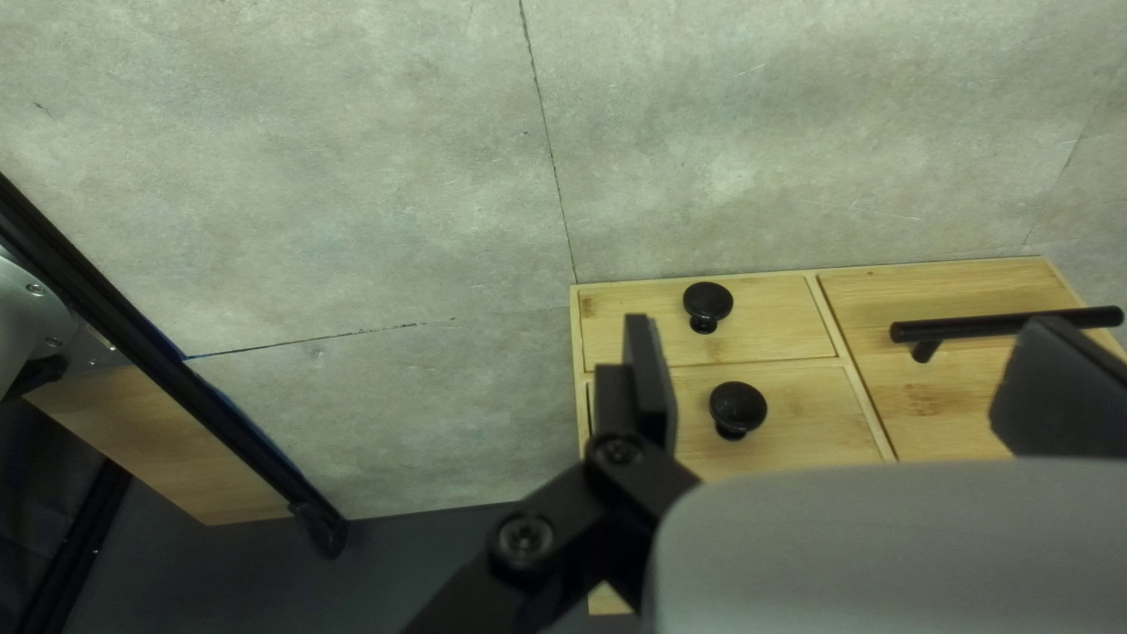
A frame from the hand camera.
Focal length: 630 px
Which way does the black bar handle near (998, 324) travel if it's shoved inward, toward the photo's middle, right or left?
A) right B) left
B
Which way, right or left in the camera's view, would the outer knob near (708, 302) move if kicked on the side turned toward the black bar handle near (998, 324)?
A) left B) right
A
